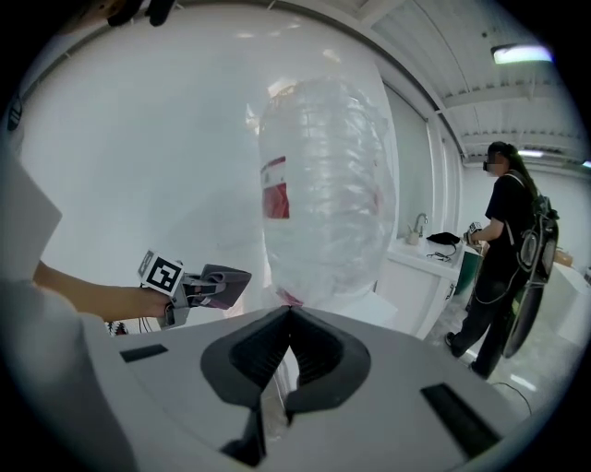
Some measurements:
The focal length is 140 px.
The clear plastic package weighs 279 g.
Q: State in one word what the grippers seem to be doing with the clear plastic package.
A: Handling
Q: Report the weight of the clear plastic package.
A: The clear plastic package weighs 279 g.
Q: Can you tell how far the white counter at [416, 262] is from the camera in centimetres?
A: 62.5
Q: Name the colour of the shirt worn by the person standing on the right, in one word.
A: Black
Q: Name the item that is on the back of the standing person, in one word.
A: Backpack
